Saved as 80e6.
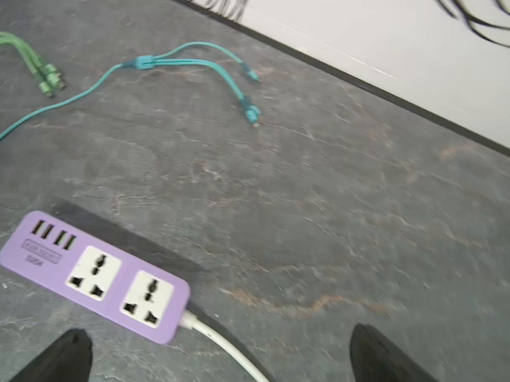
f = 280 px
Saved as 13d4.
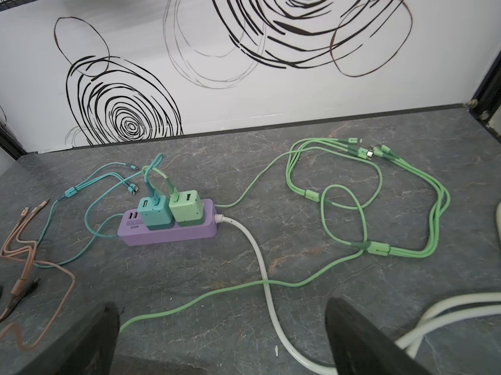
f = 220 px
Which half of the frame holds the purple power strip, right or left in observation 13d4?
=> Left
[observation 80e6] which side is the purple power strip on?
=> Left
